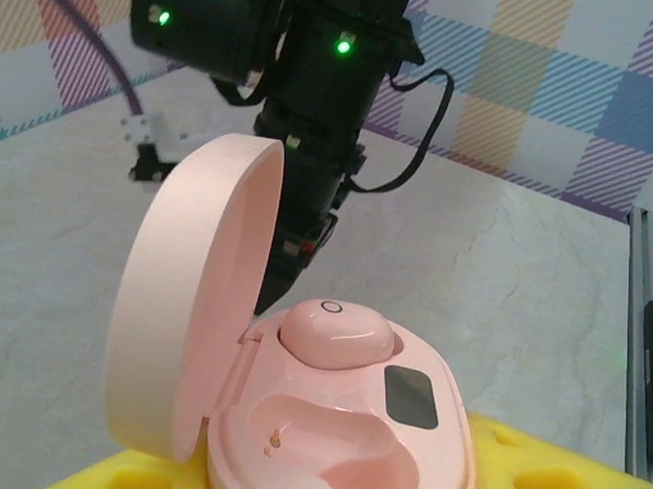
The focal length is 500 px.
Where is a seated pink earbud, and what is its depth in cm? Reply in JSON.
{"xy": [336, 332], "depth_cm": 8.6}
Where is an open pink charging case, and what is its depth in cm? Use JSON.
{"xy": [346, 475], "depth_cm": 6.7}
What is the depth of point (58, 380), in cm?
35.8
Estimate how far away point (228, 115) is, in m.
0.71
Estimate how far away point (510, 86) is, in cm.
67.9
